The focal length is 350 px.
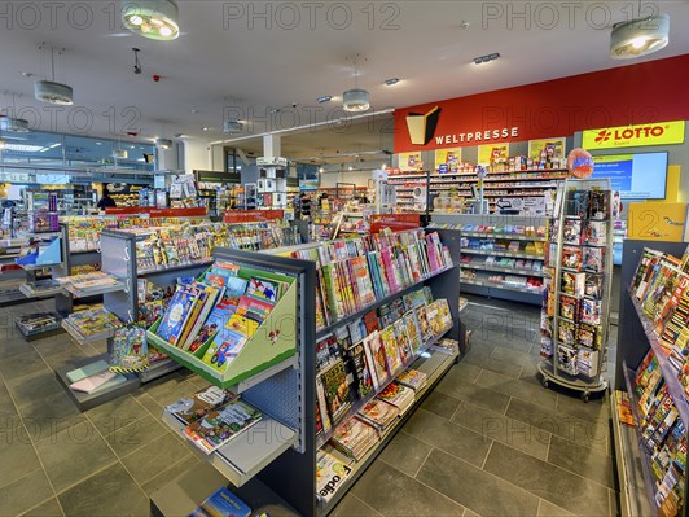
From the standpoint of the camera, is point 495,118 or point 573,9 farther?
point 495,118

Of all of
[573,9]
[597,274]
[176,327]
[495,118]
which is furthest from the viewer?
[495,118]

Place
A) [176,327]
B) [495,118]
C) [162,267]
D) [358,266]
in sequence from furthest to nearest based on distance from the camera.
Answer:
[495,118] → [162,267] → [358,266] → [176,327]

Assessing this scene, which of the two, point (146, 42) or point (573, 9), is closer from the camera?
point (573, 9)

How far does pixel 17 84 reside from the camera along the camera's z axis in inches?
299

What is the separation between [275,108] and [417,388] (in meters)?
8.60

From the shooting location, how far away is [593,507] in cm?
192

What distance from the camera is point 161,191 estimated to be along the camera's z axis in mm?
9866

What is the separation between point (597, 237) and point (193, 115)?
10526 mm

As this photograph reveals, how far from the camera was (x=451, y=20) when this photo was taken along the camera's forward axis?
4.73 m

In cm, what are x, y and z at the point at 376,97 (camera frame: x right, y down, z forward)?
(75, -381, 835)

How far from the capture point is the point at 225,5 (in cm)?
449

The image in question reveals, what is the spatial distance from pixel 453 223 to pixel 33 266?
244 inches

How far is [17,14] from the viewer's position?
15.5 feet

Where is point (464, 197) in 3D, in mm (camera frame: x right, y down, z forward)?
(2831, -1437, 8279)

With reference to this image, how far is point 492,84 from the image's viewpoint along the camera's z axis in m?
7.45

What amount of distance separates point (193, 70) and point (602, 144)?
25.7 ft

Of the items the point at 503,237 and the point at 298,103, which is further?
the point at 298,103

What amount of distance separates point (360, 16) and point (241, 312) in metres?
4.76

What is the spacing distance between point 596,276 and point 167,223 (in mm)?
5744

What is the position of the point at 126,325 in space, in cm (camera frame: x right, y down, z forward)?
(-190, 59, 310)

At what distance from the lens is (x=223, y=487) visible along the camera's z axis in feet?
5.99

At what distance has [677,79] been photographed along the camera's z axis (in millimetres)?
6005
